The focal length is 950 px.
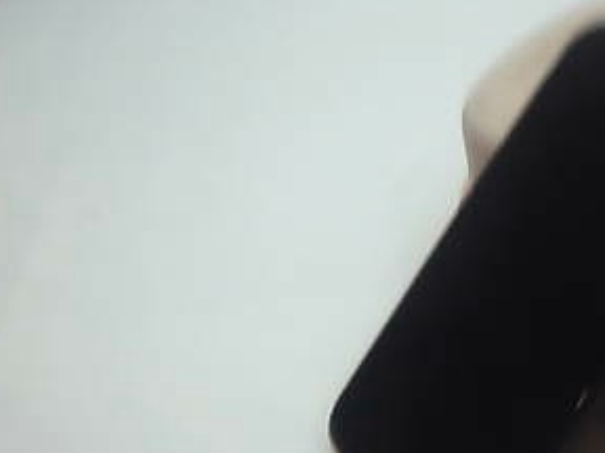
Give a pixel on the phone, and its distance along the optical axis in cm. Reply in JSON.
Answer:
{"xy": [559, 296], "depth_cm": 25.9}

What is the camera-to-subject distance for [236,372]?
377 mm

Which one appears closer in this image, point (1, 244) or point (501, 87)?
point (501, 87)

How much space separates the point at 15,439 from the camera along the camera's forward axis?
0.410 metres

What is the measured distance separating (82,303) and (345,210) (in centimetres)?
13.2

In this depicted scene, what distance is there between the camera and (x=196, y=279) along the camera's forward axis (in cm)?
42.6

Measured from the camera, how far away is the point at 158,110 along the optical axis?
54.0 centimetres

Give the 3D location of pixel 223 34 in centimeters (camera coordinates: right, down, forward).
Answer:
(-4.4, -11.0, 56.5)

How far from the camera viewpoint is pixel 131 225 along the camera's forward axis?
1.565 feet

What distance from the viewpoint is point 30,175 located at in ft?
1.820

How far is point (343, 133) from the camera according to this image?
17.68 inches

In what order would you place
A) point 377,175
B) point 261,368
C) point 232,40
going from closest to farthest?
point 261,368, point 377,175, point 232,40

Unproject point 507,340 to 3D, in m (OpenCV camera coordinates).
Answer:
(0.058, 0.033, 0.268)

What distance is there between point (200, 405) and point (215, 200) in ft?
0.390

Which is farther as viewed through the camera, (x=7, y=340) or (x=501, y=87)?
(x=7, y=340)

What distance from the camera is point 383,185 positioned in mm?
411

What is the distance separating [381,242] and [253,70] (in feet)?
0.569

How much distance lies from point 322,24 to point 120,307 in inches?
7.56
